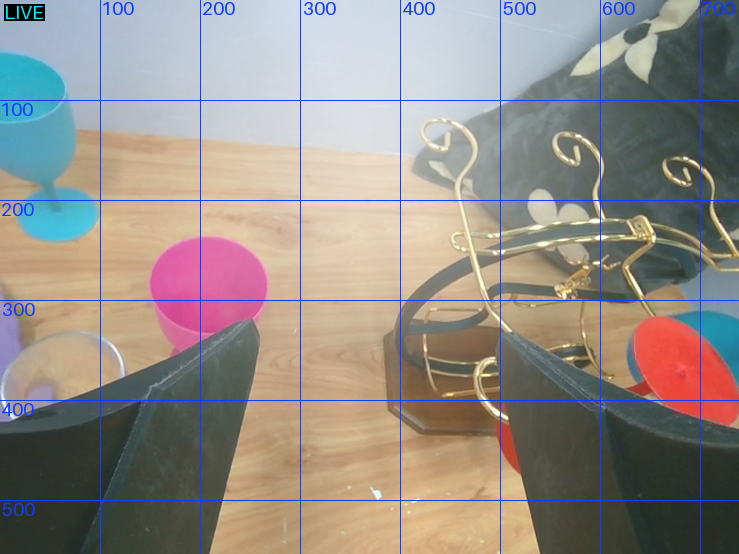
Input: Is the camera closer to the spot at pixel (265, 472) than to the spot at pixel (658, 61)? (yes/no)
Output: yes
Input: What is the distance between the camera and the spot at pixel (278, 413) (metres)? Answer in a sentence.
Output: The distance from the camera to the spot at pixel (278, 413) is 0.459 m.
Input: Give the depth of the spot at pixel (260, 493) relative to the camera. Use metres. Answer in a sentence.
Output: From the viewpoint of this photo, the spot at pixel (260, 493) is 0.415 m away.
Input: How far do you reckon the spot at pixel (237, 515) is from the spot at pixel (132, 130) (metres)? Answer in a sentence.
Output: The distance separating the spot at pixel (237, 515) and the spot at pixel (132, 130) is roughly 0.481 m.
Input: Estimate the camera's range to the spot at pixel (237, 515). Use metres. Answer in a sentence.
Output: The z-distance from the camera to the spot at pixel (237, 515) is 0.401 m.
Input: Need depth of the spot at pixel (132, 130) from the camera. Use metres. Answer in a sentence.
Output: The distance from the camera to the spot at pixel (132, 130) comes out to 0.578 m.
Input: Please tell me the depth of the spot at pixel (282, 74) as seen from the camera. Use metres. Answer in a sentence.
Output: Along the camera's viewing axis, the spot at pixel (282, 74) is 0.559 m out.
